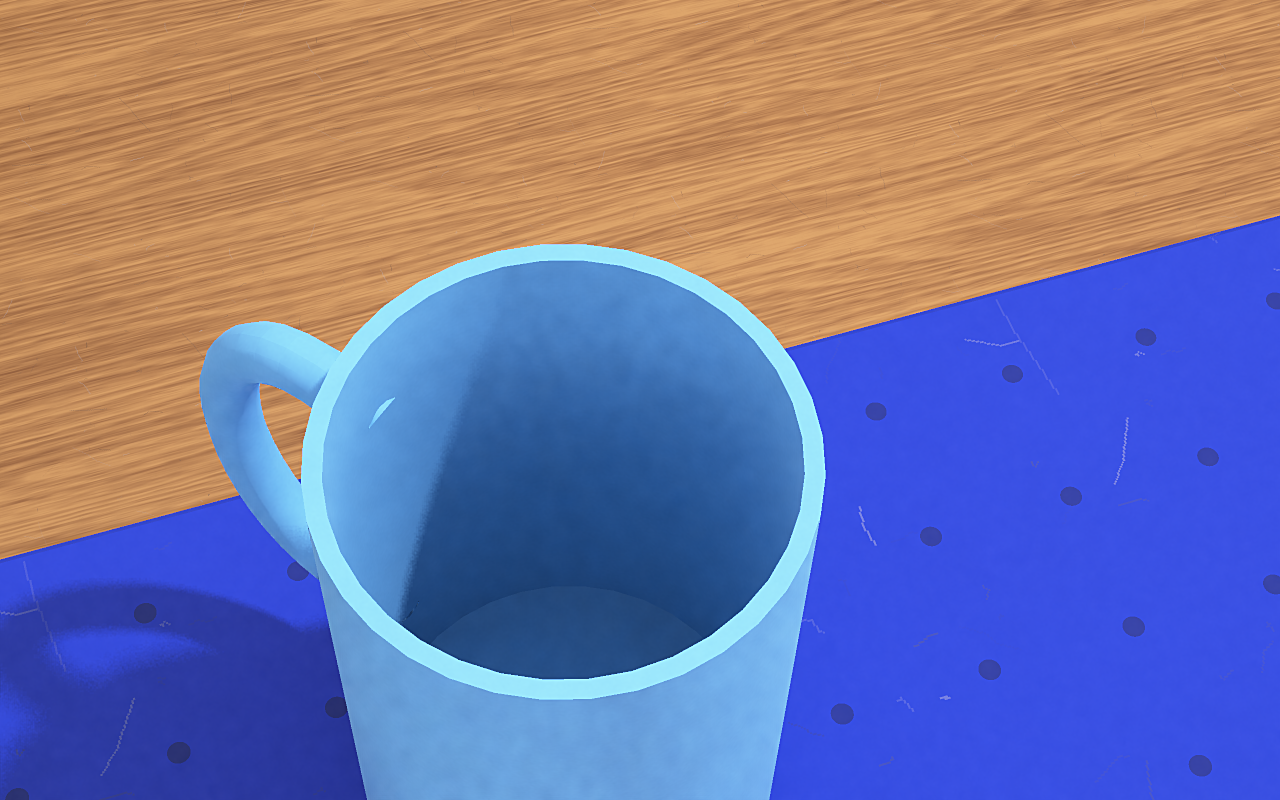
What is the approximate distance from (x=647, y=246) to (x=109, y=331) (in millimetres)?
363

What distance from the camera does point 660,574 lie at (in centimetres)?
43.5

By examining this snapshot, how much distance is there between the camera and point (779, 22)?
1.683 meters

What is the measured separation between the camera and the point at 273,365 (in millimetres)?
364

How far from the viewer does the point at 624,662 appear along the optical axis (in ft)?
1.445

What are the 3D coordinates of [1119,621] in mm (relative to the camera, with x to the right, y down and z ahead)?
(93, 43, 452)

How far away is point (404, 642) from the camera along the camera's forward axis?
321 mm

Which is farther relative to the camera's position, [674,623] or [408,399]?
[674,623]

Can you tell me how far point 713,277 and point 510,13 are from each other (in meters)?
0.270

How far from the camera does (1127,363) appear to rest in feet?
1.583

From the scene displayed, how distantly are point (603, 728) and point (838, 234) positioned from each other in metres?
1.278

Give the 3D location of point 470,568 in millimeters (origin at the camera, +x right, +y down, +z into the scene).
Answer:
(-31, 31, 430)

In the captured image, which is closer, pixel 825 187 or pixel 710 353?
pixel 710 353

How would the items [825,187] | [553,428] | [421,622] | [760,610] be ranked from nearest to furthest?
1. [760,610]
2. [553,428]
3. [421,622]
4. [825,187]

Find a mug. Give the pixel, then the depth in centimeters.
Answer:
(544, 525), 42.7 centimeters

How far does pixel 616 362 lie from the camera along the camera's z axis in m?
0.378

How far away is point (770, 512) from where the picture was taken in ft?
1.229

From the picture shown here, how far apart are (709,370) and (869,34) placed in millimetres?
1347
